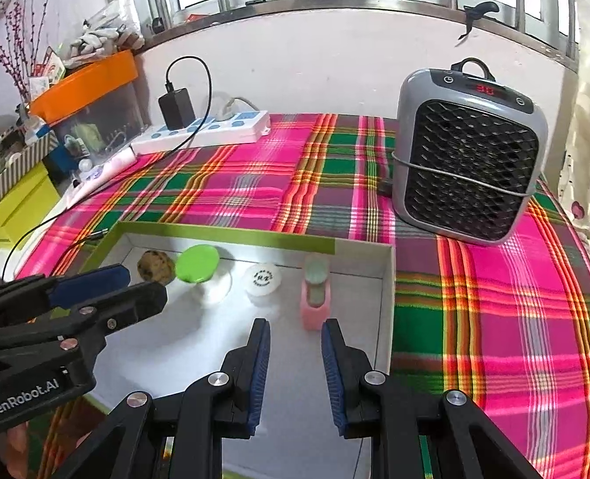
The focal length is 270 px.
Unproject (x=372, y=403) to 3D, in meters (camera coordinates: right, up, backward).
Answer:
(0.024, -0.049, -0.068)

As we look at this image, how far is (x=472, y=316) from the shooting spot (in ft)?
0.504

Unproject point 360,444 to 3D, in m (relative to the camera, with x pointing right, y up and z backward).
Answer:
(0.035, -0.108, -0.110)

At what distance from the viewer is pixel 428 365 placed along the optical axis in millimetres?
137

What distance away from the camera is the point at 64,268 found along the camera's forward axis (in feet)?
0.779

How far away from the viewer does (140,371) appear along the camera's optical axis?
0.149 meters

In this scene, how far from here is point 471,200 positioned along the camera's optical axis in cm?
16.7

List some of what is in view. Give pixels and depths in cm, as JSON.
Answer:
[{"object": "grey heater", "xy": [466, 157], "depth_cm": 15.1}, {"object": "pink holder", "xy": [316, 300], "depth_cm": 15.6}]

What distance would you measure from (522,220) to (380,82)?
1.106 feet

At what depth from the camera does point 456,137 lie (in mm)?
146

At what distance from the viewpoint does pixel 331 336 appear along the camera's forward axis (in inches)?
3.96

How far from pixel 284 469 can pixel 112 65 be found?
650mm

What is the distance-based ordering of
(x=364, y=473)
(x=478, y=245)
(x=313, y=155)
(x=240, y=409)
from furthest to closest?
(x=313, y=155), (x=478, y=245), (x=364, y=473), (x=240, y=409)

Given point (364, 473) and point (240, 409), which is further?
point (364, 473)

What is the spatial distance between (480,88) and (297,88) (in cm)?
40.1

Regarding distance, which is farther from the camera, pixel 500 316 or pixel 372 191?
pixel 372 191

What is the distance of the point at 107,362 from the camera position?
154mm

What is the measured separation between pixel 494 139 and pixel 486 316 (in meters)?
0.122
